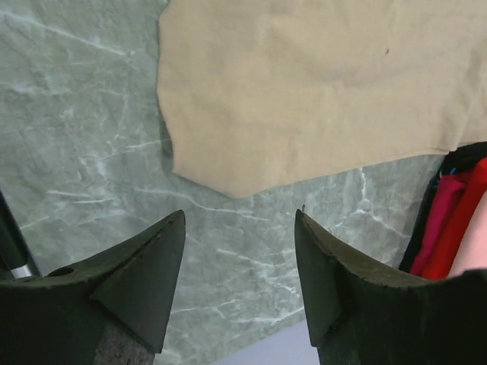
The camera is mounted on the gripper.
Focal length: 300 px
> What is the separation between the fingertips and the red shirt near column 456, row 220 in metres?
Around 0.349 m.
